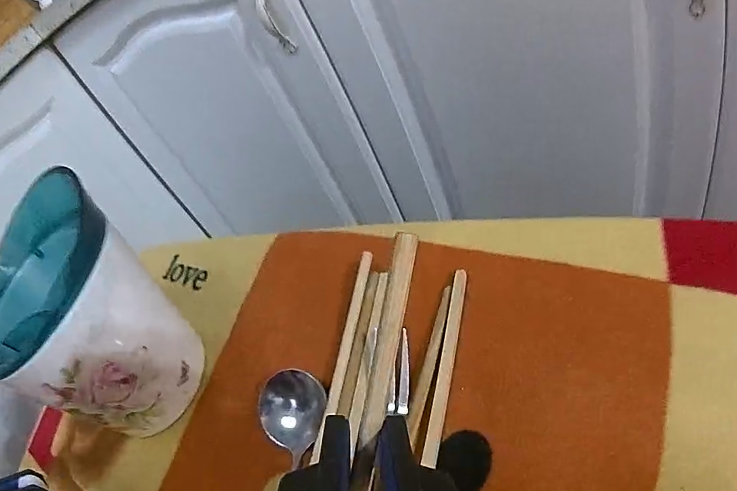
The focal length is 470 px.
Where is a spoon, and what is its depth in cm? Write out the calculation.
Location: (291, 398)
Opposite edges: (278, 444), (303, 371)
Size in pixels = √((303 - 278)² + (444 - 371)²) = 77 px
Actual size ≈ 4.1 cm
Distance from the camera = focal length × actual size / size in pixels = 470 × 4.1 / 77 = 25.0 cm
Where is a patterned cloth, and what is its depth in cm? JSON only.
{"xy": [692, 395], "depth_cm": 17.3}
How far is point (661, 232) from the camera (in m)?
0.223
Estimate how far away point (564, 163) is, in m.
0.521
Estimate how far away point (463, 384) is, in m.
0.226
